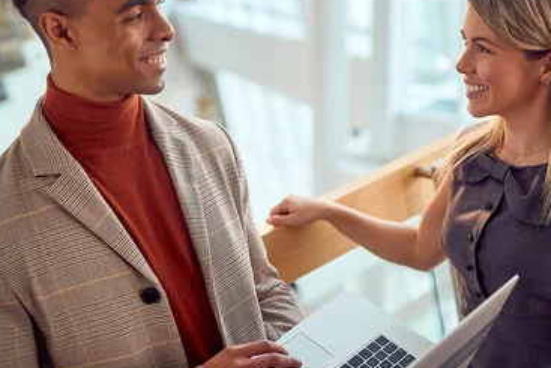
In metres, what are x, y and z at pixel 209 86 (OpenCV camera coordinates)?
(-0.69, -1.02, 9.30)

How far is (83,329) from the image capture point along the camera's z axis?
1.32 meters

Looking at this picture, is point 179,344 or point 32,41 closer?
point 179,344

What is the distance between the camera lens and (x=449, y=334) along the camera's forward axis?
120 cm

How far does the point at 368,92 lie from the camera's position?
6.55 metres

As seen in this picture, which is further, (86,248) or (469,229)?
(469,229)

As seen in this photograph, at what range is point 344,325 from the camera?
5.02ft

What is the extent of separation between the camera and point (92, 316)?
132 cm

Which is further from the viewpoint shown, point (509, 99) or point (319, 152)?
point (319, 152)

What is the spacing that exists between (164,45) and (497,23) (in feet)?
1.99

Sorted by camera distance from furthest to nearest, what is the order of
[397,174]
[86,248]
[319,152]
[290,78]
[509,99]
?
[290,78]
[319,152]
[397,174]
[509,99]
[86,248]

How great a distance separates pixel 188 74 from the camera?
920cm

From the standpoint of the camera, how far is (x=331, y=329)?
1.52 m

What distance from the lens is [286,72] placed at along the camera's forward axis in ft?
25.4

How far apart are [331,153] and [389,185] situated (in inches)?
164

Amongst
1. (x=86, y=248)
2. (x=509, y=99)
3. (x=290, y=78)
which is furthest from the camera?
(x=290, y=78)

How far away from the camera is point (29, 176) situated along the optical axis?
4.39 ft

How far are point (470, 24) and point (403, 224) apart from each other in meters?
0.52

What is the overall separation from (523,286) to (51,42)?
94 centimetres

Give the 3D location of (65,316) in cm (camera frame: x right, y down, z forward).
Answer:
(-31, 19, 131)

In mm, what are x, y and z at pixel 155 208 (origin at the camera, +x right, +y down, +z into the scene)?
(-192, 39, 1426)

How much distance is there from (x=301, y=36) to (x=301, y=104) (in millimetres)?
839

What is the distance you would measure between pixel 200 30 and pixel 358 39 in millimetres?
2239
